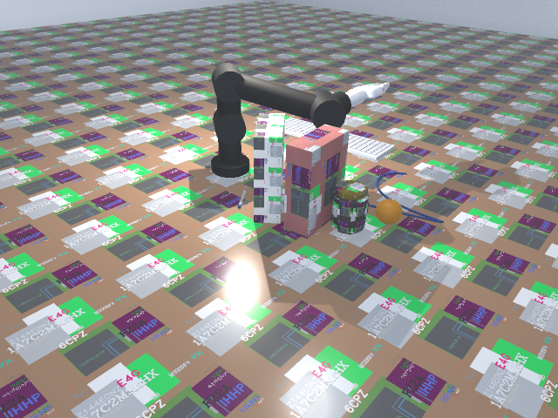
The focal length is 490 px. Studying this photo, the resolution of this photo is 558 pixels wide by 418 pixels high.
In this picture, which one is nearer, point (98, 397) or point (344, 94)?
point (98, 397)

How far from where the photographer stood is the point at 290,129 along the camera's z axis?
1.74 metres

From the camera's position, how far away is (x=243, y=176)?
143.9cm

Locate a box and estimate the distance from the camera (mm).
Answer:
(268, 167), 1134 mm

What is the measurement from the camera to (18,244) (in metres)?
1.11

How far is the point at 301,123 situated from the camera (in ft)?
5.90

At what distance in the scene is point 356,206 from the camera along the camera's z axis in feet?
3.71

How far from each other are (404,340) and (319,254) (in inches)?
11.64

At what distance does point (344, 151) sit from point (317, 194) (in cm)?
13.6

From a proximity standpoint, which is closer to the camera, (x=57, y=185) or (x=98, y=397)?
(x=98, y=397)

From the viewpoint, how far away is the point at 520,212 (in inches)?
50.70

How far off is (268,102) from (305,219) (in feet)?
1.18

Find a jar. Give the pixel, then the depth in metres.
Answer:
(350,206), 1.131 metres

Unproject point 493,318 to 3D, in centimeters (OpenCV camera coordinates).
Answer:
(41.1, 20.9, 92.7)

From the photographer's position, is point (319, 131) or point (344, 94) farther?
point (344, 94)

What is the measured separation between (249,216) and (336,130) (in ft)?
1.01

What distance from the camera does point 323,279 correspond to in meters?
1.02

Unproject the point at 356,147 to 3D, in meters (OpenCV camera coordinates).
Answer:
(0.255, -0.203, 1.606)

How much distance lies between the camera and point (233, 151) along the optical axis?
1410 millimetres
